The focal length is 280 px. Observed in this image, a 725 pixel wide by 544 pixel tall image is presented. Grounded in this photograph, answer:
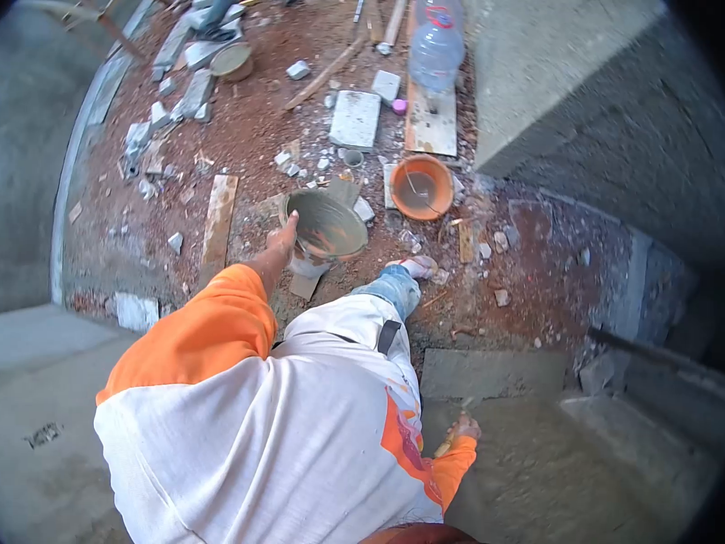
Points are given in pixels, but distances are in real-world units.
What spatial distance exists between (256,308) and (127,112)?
2.26 metres

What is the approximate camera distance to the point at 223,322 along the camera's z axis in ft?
0.54

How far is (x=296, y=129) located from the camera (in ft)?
4.05

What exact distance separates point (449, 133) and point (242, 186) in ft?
3.42

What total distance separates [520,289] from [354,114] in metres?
1.20

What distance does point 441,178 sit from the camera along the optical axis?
104.0 cm

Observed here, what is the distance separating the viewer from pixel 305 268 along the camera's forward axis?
2.381ft

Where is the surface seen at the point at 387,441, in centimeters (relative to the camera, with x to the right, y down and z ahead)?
(1.9, 11.8, 16.9)

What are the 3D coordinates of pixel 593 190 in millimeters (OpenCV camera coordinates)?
(1135, -401, 964)

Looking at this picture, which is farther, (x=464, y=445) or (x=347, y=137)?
(x=347, y=137)

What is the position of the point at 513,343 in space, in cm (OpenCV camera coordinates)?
(81.6, 37.4, 130.5)

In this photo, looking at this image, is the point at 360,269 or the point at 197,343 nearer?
the point at 197,343

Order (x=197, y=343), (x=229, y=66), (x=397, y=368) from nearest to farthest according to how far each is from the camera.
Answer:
(x=197, y=343)
(x=397, y=368)
(x=229, y=66)

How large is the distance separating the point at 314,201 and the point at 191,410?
2.476 feet

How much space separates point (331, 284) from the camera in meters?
1.27

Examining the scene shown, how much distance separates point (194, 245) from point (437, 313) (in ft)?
4.29

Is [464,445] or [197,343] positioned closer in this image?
[197,343]

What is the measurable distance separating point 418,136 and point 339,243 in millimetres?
743

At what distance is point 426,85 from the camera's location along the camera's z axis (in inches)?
46.44

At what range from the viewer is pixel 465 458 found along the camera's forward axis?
0.46 metres

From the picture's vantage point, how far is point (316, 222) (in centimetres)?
84.3

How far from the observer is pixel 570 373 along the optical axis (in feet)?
4.26

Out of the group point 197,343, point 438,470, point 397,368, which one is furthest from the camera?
point 438,470
